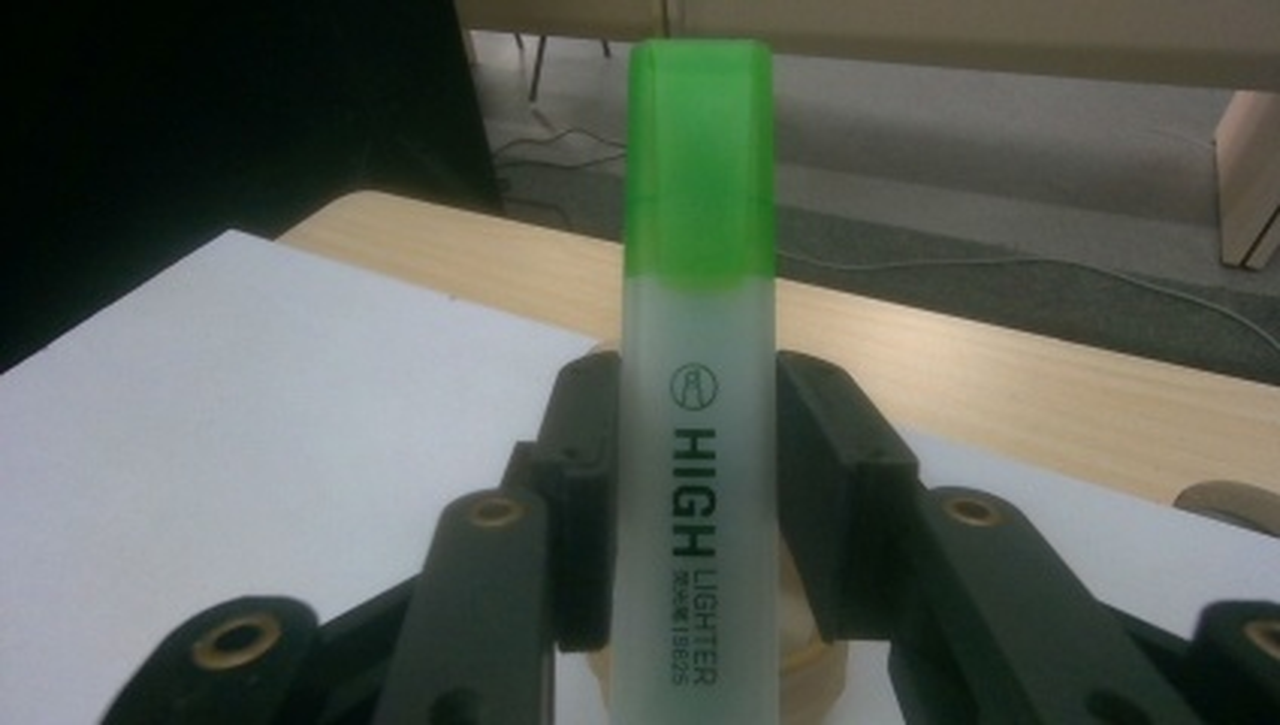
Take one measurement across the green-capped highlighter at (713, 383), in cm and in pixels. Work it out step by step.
Actual span ≈ 2.1 cm
Edges: (623, 383), (771, 383)
Span in the image = 771 - 623 = 148 px
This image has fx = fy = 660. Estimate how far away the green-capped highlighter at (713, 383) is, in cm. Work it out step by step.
Distance from the camera = focal length * actual span / span in the image = 660 * 2.1 / 148 = 9.4 cm
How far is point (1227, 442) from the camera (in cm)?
26.4
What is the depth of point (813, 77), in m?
2.079
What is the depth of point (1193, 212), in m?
1.423
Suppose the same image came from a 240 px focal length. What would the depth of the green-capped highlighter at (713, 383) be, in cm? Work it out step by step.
Distance from the camera = focal length * actual span / span in the image = 240 * 2.1 / 148 = 3.4 cm
